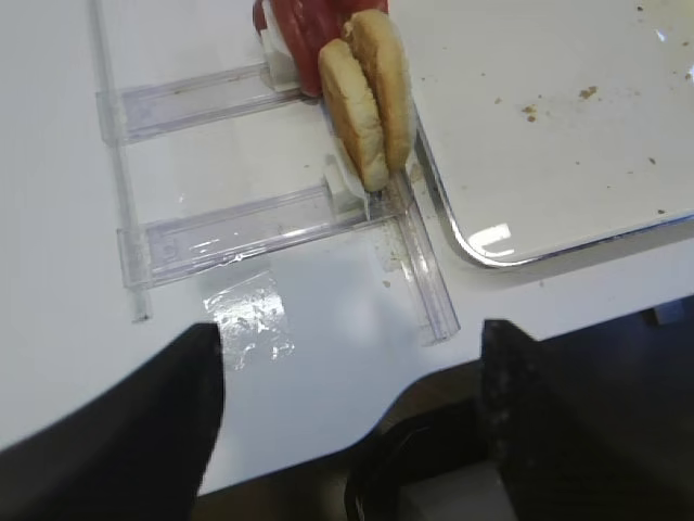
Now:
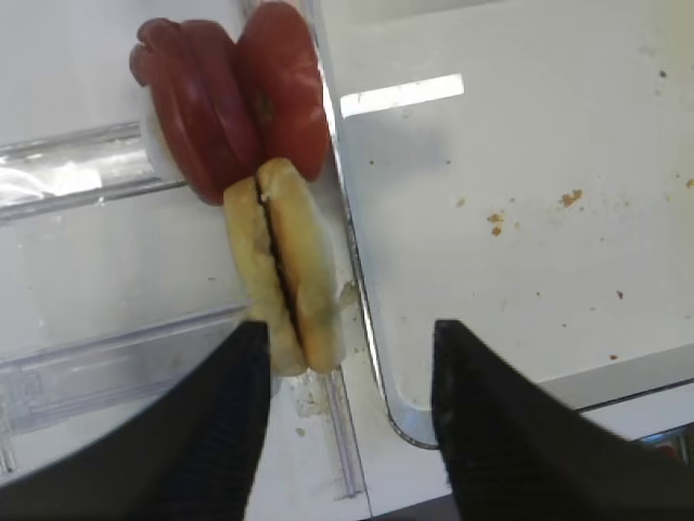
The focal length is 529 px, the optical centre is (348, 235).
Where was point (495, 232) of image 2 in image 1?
[530, 120]
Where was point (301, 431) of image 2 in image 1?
[387, 283]
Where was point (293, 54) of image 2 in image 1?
out of view
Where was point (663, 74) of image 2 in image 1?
[640, 8]
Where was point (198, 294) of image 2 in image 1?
[298, 177]
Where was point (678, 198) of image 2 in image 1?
[680, 88]
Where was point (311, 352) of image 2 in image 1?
[390, 115]
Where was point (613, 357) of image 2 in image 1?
[660, 212]
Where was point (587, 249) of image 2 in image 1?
[612, 128]
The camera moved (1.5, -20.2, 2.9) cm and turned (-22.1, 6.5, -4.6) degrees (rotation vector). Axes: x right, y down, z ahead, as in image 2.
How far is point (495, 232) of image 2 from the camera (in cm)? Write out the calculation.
In image 1: (530, 120)
Lens distortion: small
With the camera's turn undone = (530, 120) rotated by (22.1, -6.5, 4.6) degrees = (508, -101)
Parallax in y = -101 - 232 = -333 px
Pixels from centre = -101 - 235 = -336 px
Depth = (focal length × move down - pixels from centre × move ahead) / parallax = (529 × (-20.2) - (-336) × 2.9) / (-333) = (-10685.8 - (-974.4)) / (-333) = -9711.4 / (-333) = 29.2 cm
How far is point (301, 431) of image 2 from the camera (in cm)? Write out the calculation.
In image 1: (387, 283)
Lens distortion: small
With the camera's turn undone = (387, 283) rotated by (22.1, -6.5, 4.6) degrees = (331, 75)
Parallax in y = 75 - 431 = -356 px
Pixels from centre = 75 - 235 = -160 px
Depth = (focal length × move down - pixels from centre × move ahead) / parallax = (529 × (-20.2) - (-160) × 2.9) / (-356) = (-10685.8 - (-464)) / (-356) = -10221.8 / (-356) = 28.7 cm
